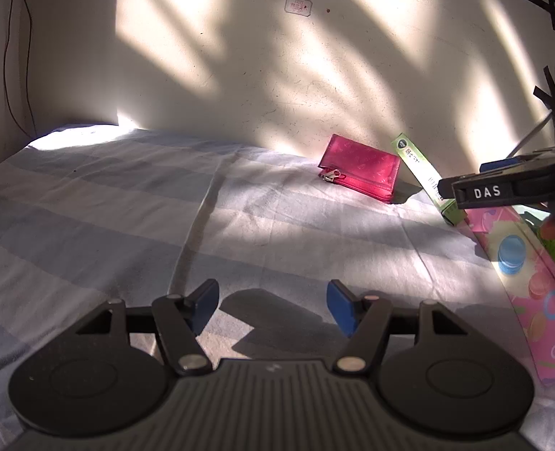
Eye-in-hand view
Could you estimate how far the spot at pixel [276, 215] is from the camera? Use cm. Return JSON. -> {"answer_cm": 24.9}
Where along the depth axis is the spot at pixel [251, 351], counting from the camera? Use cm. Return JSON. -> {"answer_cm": 14.3}
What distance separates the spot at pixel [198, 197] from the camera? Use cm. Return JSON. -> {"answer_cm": 25.0}
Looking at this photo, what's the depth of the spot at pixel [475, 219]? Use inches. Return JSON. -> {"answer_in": 11.9}
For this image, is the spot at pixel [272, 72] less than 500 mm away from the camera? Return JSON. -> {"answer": true}
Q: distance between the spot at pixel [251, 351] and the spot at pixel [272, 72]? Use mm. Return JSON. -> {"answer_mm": 332}
